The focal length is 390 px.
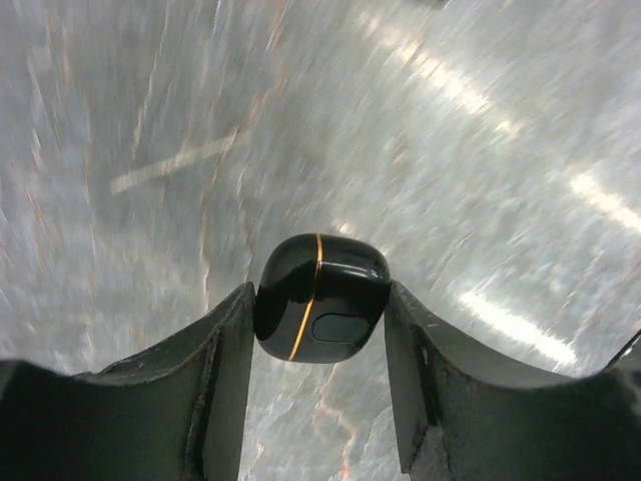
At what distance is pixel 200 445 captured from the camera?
7.9 centimetres

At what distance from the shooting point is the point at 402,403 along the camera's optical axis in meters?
0.116

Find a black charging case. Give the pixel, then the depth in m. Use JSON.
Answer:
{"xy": [323, 276], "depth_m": 0.123}

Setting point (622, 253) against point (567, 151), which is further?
point (622, 253)

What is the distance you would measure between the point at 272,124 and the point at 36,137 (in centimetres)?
10.4

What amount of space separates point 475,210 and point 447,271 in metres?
0.038

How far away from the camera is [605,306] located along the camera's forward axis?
0.844 feet

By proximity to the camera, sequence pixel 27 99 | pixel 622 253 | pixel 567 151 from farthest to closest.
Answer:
pixel 622 253, pixel 567 151, pixel 27 99

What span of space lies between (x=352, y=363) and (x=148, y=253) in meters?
0.134

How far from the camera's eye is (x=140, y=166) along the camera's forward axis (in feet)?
0.600

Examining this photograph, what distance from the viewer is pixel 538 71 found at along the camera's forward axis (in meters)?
0.194

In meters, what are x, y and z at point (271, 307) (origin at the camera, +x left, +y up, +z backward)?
(0.018, -0.022, -0.131)

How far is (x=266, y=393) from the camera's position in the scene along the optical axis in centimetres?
24.1

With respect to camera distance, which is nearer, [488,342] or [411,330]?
[411,330]

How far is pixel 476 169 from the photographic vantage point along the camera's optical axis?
0.209 metres

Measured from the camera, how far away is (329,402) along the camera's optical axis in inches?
9.90

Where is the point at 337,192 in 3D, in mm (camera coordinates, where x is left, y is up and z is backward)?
(-5, 25, -202)

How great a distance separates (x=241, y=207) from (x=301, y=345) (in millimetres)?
87

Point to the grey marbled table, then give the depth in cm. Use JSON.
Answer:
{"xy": [451, 150], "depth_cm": 20.3}
